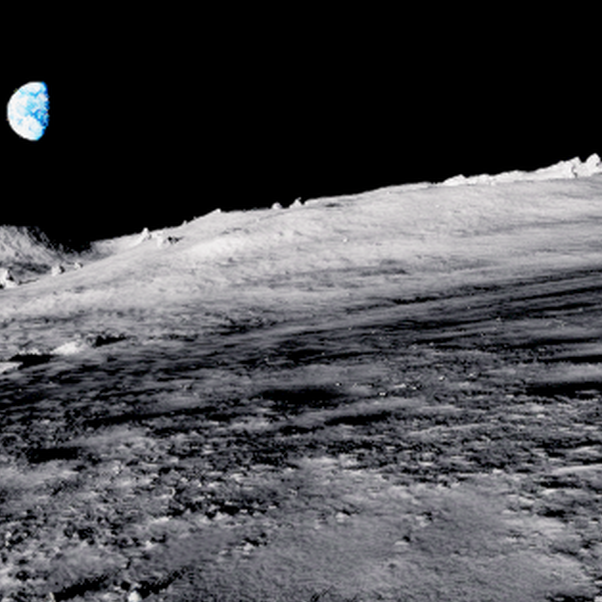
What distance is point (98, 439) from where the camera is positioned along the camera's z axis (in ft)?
16.4

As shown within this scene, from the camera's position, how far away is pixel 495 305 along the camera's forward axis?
1304 cm

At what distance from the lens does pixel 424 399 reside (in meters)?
4.27

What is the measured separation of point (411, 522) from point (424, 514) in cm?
7

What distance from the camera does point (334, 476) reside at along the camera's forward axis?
2924mm

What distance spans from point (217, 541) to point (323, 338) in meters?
9.87

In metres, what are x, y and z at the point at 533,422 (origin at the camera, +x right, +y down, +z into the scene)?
(1.24, 0.64, 3.19)

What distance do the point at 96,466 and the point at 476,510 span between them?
2677 millimetres

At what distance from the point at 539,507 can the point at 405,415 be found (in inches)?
70.4

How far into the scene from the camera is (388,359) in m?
6.68

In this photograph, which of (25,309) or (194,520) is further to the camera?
(25,309)

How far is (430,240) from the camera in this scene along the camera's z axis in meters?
61.0

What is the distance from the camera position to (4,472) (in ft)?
14.4

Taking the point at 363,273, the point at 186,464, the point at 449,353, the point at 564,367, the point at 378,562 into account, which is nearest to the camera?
the point at 378,562

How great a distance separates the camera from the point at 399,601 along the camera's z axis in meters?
1.71

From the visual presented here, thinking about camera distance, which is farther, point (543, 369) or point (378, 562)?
point (543, 369)

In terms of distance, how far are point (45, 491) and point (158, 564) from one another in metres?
1.66

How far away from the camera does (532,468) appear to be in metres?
2.52

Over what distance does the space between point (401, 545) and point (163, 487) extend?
1.61 m

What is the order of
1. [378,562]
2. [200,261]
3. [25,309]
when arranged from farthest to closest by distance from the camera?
[200,261], [25,309], [378,562]

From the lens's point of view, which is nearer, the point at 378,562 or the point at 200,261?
the point at 378,562

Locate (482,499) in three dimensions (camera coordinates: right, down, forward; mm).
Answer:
(688, 743, 2298)

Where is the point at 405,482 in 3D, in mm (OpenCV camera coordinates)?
(460, 777, 2654)
